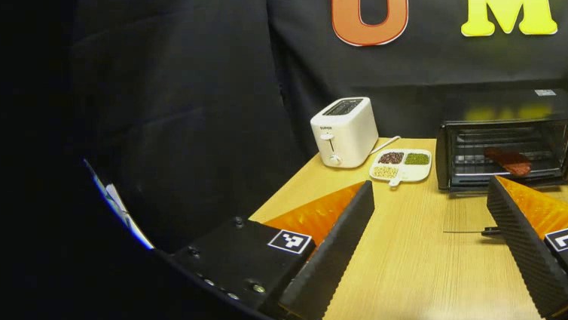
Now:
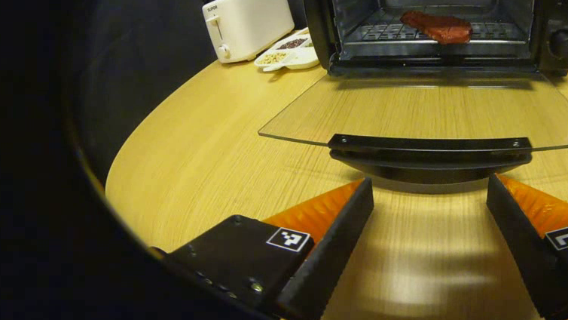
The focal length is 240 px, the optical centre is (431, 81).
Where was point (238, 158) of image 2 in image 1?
[403, 246]
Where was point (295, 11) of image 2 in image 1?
[379, 122]
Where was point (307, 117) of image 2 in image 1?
[440, 218]
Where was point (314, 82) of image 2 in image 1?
[430, 193]
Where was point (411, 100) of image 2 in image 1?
hidden
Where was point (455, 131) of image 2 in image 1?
hidden
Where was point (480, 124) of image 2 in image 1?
hidden
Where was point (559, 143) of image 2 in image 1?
out of view
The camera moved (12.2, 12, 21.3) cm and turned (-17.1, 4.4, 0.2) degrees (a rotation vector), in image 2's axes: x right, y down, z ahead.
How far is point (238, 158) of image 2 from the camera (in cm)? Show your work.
Match in image 1: (403, 246)
Lens distortion: too large to triangulate
Depth ≈ 17.2 cm
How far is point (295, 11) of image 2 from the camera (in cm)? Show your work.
Match in image 1: (379, 122)
Lens distortion: too large to triangulate
Depth ≈ 54.0 cm
